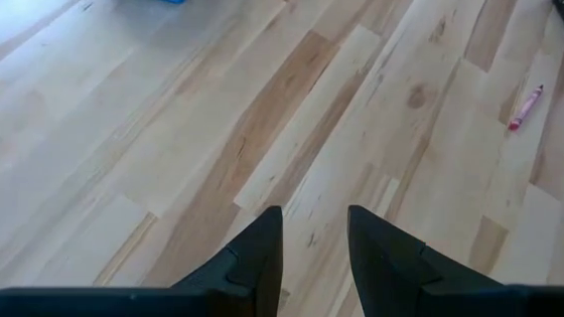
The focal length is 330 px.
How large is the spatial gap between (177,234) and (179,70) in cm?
17.3

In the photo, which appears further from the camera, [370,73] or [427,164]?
[370,73]

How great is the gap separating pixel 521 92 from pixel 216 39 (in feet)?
1.278

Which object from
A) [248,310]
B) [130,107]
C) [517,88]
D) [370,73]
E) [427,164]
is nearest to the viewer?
[248,310]

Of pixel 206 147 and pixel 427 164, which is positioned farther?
pixel 427 164

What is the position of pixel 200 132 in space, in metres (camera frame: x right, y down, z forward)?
(-0.080, -0.026, 0.326)

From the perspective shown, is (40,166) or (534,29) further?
(534,29)

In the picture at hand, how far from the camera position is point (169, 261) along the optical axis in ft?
0.909

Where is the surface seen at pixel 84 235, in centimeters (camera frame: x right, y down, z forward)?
(-16.7, 6.5, 27.4)

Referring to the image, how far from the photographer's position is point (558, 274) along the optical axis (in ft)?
1.068

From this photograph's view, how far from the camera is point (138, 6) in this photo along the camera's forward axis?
373 millimetres

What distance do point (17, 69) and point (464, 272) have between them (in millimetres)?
406

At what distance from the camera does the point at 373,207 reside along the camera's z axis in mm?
323

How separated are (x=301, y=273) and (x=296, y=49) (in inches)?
9.80

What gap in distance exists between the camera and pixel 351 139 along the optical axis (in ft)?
1.146

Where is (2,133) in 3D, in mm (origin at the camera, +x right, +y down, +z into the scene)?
(-252, -23, 296)

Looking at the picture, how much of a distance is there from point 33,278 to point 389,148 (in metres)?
0.344

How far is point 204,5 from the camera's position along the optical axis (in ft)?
1.273

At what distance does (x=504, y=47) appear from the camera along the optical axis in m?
0.440

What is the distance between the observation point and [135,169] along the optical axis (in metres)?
0.302

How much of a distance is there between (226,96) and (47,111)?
16.8 centimetres

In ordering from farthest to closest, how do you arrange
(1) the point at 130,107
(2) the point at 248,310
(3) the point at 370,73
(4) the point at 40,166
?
(3) the point at 370,73, (1) the point at 130,107, (4) the point at 40,166, (2) the point at 248,310

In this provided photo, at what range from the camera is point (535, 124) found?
39.7cm
